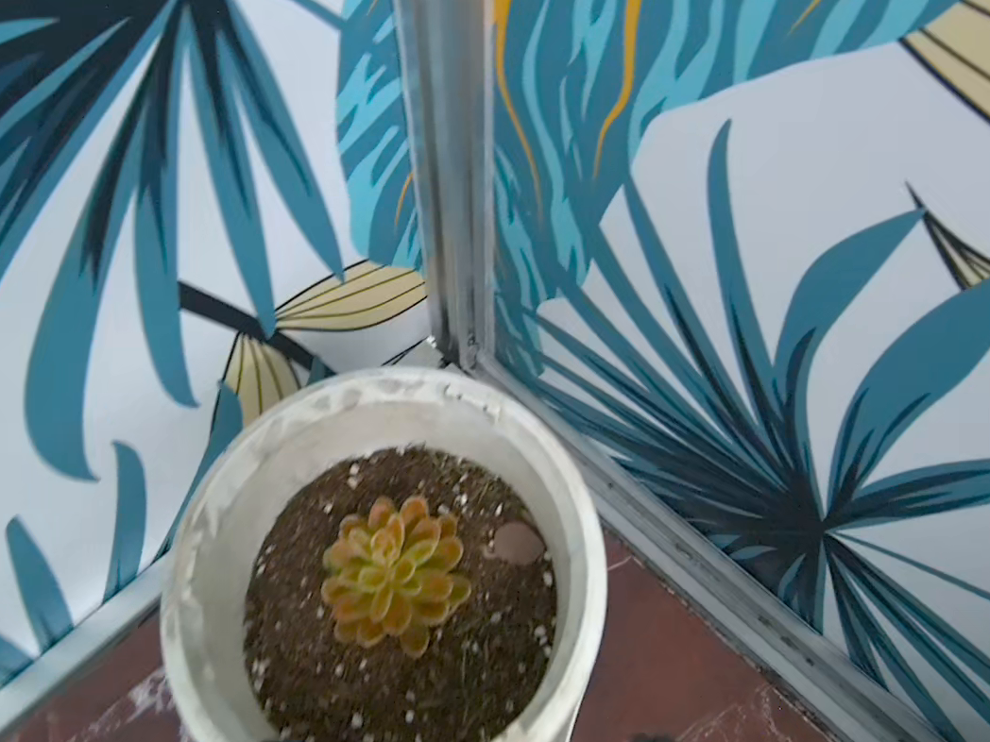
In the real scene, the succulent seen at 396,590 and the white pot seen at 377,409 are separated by 8 cm, point to point.
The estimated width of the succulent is 6 cm.
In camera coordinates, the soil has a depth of 26 cm.
